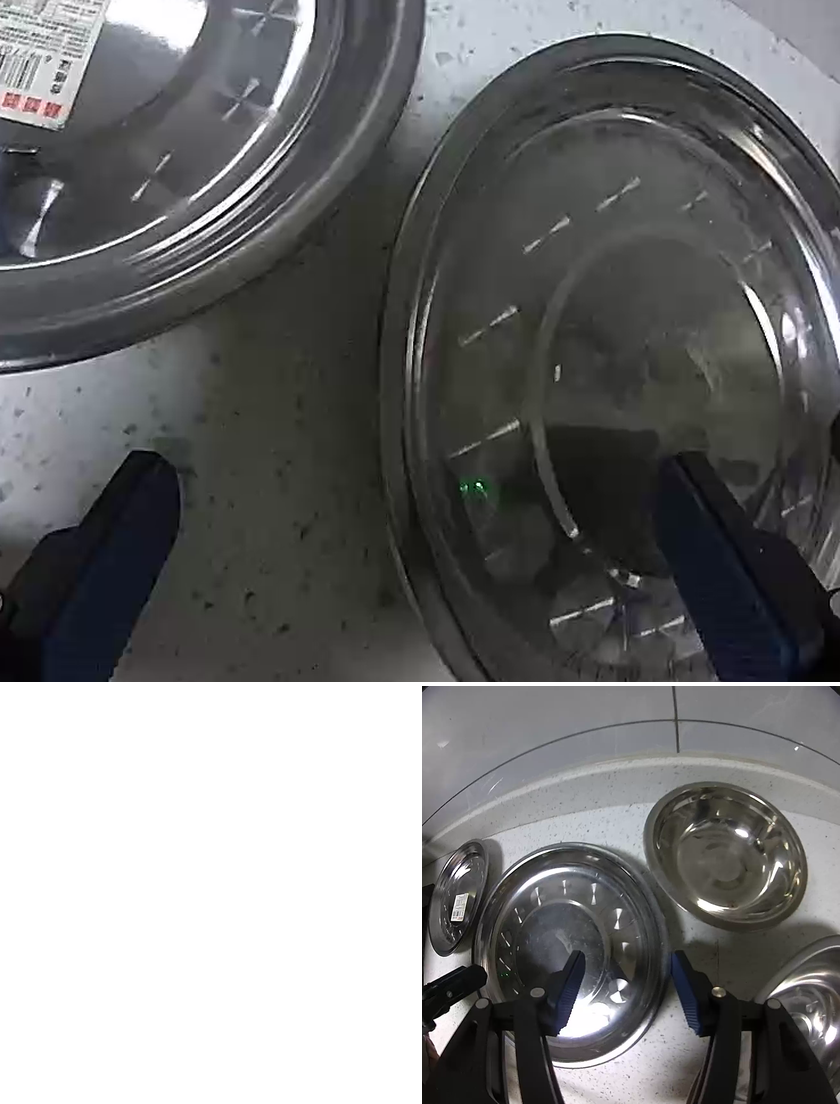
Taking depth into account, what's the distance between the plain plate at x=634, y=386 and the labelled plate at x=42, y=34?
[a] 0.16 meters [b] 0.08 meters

a

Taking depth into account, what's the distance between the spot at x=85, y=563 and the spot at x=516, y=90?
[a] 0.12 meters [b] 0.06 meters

a

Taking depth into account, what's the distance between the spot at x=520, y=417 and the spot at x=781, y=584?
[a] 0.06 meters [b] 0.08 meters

b

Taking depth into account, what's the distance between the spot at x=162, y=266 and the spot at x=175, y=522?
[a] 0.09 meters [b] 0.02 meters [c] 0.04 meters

c

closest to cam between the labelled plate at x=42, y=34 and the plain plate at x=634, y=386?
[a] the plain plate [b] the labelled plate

b

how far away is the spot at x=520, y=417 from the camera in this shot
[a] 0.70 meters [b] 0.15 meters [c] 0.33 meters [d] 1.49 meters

b

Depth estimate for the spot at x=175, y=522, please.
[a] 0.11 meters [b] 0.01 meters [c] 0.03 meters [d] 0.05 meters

a

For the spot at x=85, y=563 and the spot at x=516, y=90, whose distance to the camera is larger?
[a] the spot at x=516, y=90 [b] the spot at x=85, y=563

a

